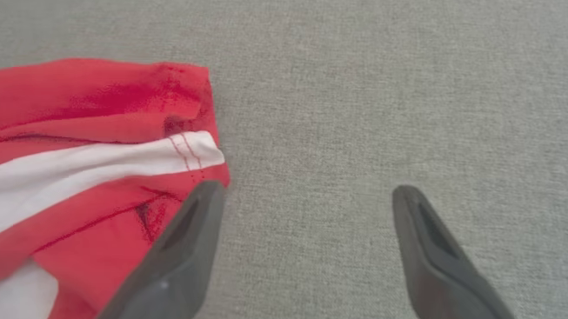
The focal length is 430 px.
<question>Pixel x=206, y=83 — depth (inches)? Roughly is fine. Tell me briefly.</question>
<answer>From where the picture was taken, pixel x=206, y=83 is about 8 inches away.</answer>
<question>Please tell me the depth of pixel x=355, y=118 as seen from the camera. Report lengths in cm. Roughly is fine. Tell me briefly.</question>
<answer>The camera is separated from pixel x=355, y=118 by 22 centimeters.</answer>
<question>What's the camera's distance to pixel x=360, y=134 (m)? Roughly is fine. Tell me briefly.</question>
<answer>From where the picture was taken, pixel x=360, y=134 is about 0.22 meters away.</answer>
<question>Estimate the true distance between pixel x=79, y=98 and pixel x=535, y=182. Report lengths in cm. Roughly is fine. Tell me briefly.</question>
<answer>The segment joining pixel x=79, y=98 and pixel x=535, y=182 has a length of 21 centimeters.</answer>
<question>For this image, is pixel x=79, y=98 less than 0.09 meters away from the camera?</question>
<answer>no</answer>
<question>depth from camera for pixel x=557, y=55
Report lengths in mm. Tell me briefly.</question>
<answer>Relative to the camera, pixel x=557, y=55 sits at a depth of 236 millimeters.</answer>
